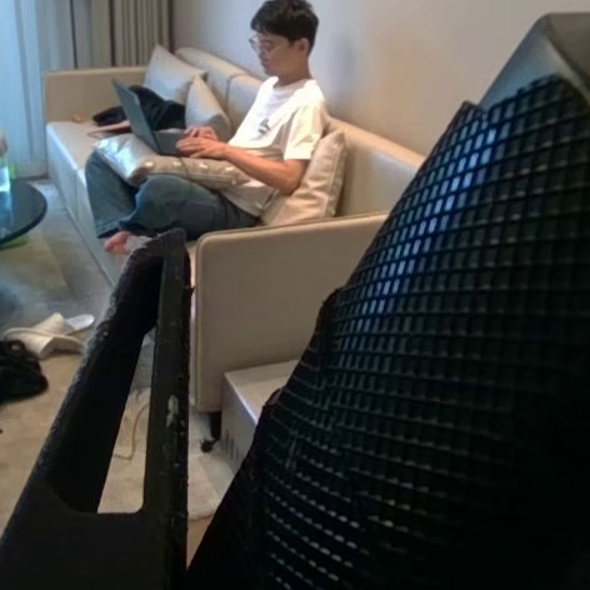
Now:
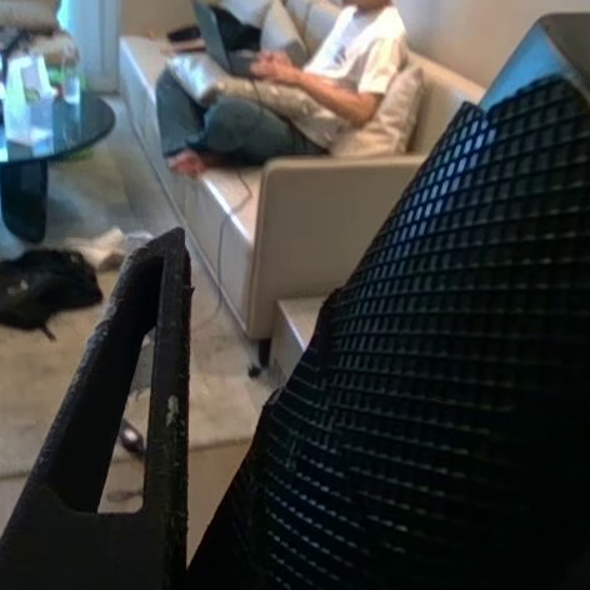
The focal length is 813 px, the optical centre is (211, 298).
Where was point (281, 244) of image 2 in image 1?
[224, 316]
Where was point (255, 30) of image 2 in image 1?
[179, 107]
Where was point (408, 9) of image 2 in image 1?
[325, 78]
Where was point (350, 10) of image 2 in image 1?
[271, 82]
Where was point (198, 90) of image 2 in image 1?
[127, 170]
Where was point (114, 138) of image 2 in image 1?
[47, 223]
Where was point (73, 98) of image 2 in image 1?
[3, 187]
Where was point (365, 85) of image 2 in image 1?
[290, 153]
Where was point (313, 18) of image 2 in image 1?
[234, 92]
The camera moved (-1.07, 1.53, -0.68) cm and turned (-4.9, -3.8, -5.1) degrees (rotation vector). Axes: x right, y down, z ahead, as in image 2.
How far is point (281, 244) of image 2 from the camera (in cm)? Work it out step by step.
In image 1: (224, 316)
Lens distortion: small
Without the rotation = (224, 316) rotated by (4.9, 3.8, 5.1) degrees = (280, 250)
Parallax in y = 250 - 244 = 6 px, too small to triangulate
Depth by eye ≈ 207.2 cm
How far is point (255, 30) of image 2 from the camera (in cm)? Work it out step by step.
In image 1: (179, 107)
Lens distortion: small
Without the rotation = (179, 107) rotated by (4.9, 3.8, 5.1) degrees = (253, 32)
Parallax in x = 253 - 255 = -2 px, too small to triangulate
Depth by eye ≈ 327.9 cm
